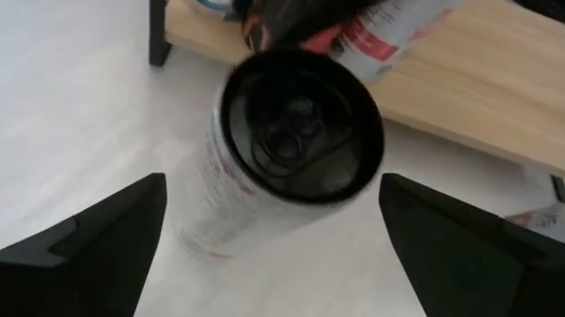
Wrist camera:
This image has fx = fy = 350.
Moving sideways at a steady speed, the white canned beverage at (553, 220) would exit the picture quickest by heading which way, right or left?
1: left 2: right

2: right

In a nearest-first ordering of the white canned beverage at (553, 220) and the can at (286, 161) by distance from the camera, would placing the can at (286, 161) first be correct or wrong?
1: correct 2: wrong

1: correct

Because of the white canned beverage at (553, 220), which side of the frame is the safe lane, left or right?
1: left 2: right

1: left

